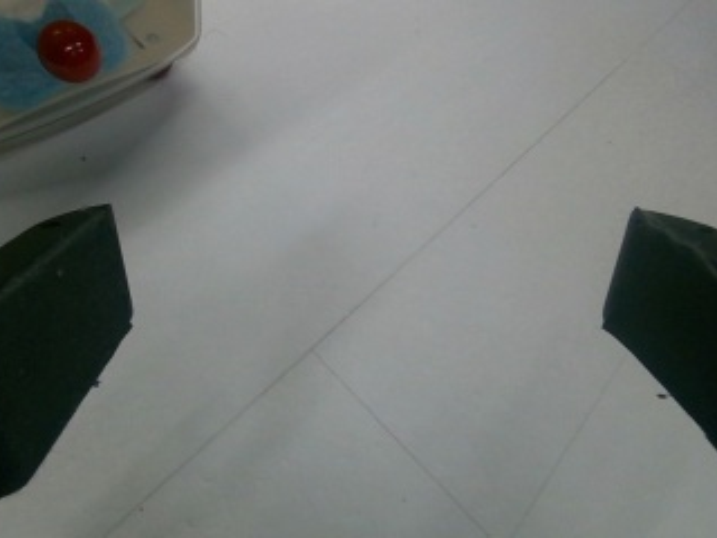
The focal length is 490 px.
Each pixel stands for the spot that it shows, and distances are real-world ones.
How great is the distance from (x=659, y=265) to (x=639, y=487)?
148 mm

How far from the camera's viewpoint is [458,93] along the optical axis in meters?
0.258

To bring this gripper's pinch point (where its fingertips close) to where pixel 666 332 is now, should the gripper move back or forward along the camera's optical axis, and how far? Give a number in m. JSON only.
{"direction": "back", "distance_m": 0.030}

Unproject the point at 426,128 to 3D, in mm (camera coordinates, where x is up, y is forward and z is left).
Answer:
(69, 241, -33)

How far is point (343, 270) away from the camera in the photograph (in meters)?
0.195

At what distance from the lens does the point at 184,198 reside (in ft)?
0.627

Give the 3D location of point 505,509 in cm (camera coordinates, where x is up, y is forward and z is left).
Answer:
(-8.3, 17.0, -5.1)

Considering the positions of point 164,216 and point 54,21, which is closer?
point 54,21

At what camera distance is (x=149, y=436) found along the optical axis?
151 mm

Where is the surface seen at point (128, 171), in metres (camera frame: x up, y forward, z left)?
(0.039, 0.190, 0.092)

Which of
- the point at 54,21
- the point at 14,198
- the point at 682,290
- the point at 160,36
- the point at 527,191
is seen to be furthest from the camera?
the point at 527,191

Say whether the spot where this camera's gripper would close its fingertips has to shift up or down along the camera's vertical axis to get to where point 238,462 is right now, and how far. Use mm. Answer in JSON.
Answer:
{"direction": "down", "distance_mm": 67}

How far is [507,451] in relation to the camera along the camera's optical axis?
179 mm

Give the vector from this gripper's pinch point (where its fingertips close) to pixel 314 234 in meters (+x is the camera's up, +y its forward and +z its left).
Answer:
(0.010, 0.091, 0.017)

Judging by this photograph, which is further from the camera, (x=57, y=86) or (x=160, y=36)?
(x=160, y=36)

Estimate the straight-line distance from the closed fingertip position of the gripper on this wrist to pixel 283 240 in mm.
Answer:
91

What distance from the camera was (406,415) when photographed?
176 mm

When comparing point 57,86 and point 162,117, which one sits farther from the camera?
point 162,117

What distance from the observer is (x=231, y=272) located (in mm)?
183

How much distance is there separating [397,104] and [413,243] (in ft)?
0.260

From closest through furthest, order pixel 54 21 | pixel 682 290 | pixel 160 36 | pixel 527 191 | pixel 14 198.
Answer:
pixel 682 290
pixel 54 21
pixel 14 198
pixel 160 36
pixel 527 191

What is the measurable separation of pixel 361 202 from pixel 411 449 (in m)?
0.102

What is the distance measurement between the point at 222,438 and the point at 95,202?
0.101m

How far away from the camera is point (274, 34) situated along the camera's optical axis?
24.4 centimetres

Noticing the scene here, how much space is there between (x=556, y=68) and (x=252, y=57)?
176 millimetres

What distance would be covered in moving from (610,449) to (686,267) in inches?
5.67

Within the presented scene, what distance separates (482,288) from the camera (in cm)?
20.8
